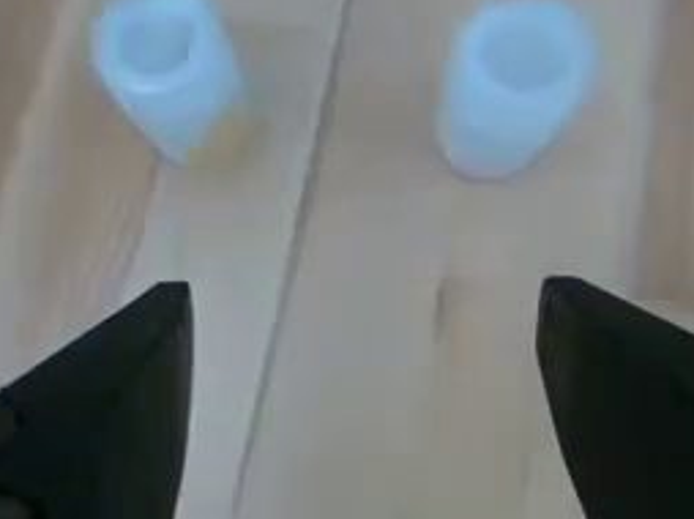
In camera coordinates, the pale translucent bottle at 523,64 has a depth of 20.5 centimeters.
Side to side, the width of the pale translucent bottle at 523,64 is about 3.2 centimeters.
